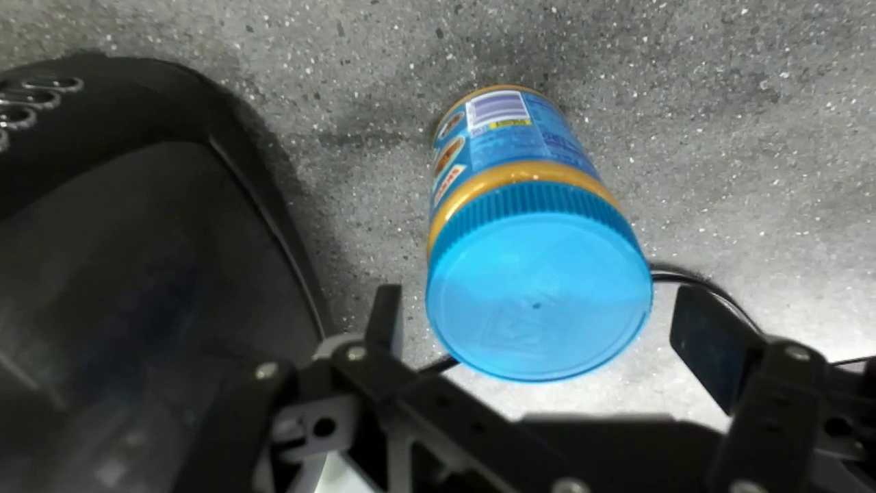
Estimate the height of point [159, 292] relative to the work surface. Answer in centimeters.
roughly 10.2 cm
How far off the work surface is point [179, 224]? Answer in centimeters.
roughly 7.8 cm
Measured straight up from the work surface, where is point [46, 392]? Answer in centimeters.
roughly 15.2 cm
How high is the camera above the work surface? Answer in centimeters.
roughly 25.3 cm
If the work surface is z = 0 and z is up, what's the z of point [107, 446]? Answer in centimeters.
roughly 15.2 cm
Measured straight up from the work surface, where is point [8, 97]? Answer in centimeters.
roughly 8.0 cm
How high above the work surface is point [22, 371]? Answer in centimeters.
roughly 15.2 cm
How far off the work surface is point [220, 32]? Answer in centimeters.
roughly 0.0 cm
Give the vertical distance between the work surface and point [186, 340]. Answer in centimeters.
roughly 10.5 cm
